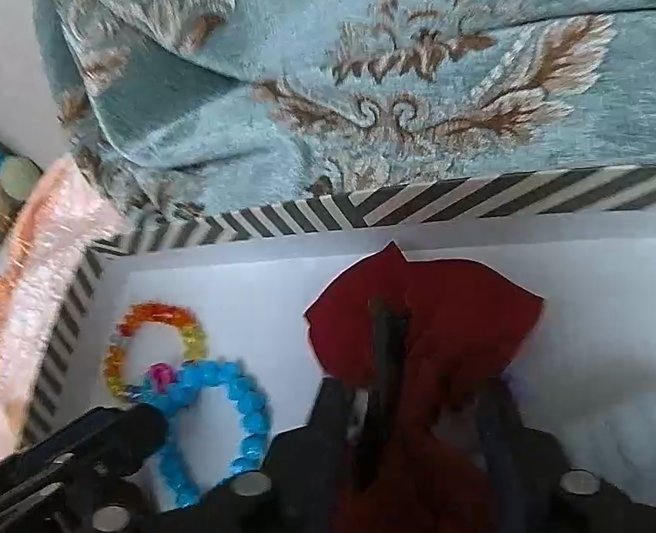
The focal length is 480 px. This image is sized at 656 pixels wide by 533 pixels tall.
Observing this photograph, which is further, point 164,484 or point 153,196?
point 153,196

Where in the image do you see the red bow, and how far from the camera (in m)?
(426, 336), 0.126 m

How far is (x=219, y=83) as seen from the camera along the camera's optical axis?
29.6 cm

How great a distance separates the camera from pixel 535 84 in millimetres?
169

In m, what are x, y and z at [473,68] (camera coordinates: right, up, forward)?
(0.059, 0.085, 0.183)

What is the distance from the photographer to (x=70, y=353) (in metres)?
0.244

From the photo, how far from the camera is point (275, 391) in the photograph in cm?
18.0

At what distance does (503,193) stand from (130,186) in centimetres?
26.0

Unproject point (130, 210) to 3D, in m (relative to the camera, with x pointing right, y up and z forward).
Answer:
(-0.136, 0.038, 0.303)

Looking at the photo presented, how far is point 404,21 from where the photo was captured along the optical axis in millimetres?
197

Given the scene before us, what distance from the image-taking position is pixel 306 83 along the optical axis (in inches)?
9.55

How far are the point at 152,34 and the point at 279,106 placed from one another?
97 millimetres

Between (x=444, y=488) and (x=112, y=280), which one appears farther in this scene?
(x=112, y=280)

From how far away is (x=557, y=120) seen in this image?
0.549 ft

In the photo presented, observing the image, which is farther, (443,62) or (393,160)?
(393,160)

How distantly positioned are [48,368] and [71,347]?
0.019 metres

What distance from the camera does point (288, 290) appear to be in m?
0.200

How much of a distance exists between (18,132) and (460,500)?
27.65 inches
